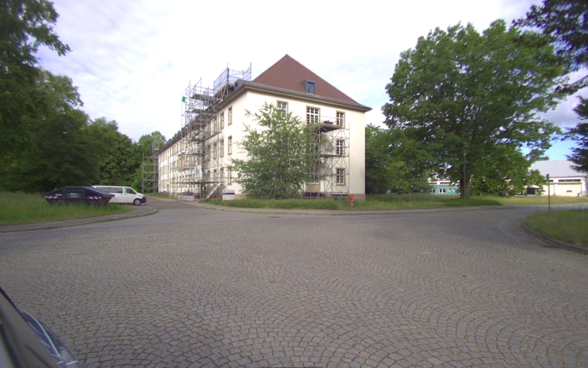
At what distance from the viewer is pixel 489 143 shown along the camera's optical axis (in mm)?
29758

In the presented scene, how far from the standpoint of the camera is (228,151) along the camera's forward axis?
1451 inches

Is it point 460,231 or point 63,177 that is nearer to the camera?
point 460,231

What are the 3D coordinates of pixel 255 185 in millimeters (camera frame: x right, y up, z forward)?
(-3000, -215, 27323)

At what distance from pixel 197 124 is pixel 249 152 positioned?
1446cm

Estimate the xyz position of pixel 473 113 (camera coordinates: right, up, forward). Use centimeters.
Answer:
(1776, 654, 2954)

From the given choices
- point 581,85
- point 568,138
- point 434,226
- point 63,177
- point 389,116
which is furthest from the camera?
point 63,177

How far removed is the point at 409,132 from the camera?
99.8ft

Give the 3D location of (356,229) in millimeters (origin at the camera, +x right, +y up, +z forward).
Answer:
(2515, -1704, 11498)

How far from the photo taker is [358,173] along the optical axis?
39653 millimetres

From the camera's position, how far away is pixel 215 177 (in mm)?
41953

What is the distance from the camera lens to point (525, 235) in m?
11.0

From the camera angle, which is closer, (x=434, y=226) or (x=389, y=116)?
(x=434, y=226)

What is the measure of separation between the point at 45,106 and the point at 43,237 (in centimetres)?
2784

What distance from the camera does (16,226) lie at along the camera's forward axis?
512 inches

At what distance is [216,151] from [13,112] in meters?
20.6

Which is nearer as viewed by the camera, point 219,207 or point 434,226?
point 434,226

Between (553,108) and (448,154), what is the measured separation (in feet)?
37.1

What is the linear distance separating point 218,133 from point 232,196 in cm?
1217

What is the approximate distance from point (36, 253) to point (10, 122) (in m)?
29.5

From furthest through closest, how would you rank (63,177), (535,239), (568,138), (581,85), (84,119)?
(84,119), (63,177), (568,138), (535,239), (581,85)

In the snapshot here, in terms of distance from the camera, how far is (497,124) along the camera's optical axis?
2975 centimetres

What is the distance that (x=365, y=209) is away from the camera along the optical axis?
23.0 metres
